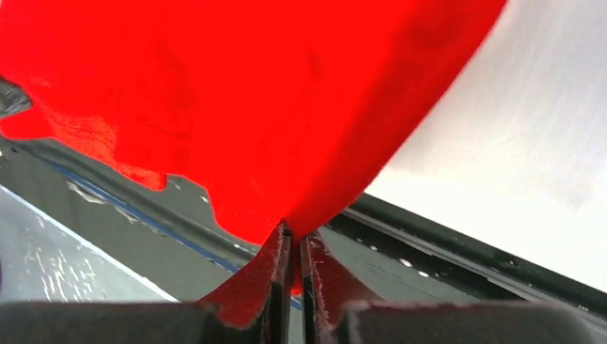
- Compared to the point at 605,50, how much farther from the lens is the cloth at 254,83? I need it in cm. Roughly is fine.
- Around 6 cm.
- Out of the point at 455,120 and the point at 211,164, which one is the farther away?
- The point at 211,164.
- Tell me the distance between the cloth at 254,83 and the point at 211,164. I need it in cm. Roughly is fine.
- Around 5 cm.
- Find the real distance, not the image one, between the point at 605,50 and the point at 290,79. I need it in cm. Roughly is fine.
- Around 11 cm.
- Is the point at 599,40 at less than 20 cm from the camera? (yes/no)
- Yes.
